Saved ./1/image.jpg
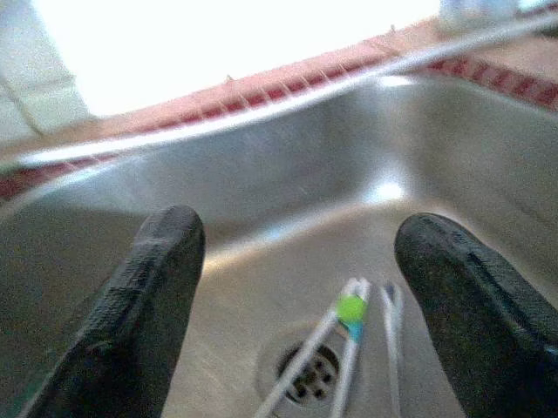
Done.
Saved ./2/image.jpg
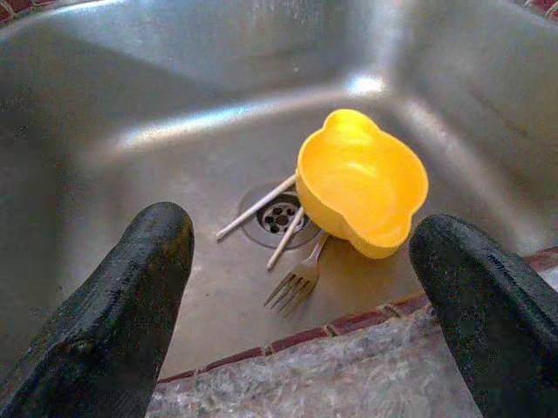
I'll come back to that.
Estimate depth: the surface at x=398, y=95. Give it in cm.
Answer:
38.5 cm
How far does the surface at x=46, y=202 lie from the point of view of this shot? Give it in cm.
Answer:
27.0 cm
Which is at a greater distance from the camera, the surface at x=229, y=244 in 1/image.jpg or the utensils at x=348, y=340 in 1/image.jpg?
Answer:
The surface at x=229, y=244 in 1/image.jpg
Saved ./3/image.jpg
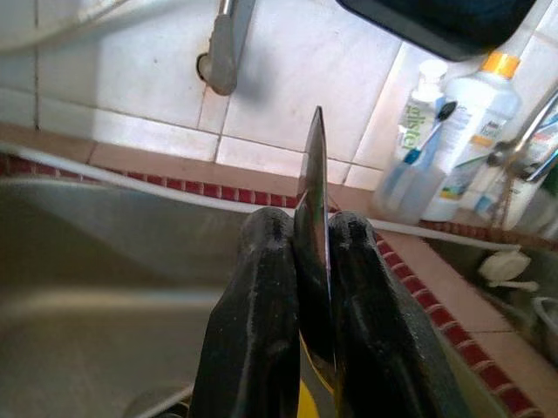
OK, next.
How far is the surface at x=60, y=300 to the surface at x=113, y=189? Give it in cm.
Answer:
12.8 cm
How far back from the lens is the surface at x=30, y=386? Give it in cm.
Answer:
29.0 cm
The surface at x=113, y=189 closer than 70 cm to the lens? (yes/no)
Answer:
Yes
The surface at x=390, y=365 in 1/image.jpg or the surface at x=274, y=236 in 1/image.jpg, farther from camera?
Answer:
The surface at x=274, y=236 in 1/image.jpg
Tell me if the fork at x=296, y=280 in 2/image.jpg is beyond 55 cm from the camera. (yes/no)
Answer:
No
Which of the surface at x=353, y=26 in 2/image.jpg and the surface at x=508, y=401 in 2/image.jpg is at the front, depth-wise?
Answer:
The surface at x=508, y=401 in 2/image.jpg
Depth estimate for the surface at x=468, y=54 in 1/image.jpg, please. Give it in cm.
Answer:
28.7 cm
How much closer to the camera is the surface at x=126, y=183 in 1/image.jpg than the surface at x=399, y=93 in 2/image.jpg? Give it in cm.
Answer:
10.0 cm
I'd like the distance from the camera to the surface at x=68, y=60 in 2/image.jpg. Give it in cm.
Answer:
29.1 cm
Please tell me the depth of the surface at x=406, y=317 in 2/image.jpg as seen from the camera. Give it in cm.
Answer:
9.8 cm
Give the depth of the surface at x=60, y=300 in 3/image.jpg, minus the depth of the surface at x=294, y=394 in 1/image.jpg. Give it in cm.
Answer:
8.5 cm
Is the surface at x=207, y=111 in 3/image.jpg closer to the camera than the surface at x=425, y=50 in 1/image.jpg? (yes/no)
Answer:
No
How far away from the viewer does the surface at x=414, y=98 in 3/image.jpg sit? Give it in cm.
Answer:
37.2 cm
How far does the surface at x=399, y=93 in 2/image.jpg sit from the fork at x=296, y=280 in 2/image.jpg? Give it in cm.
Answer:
24.1 cm
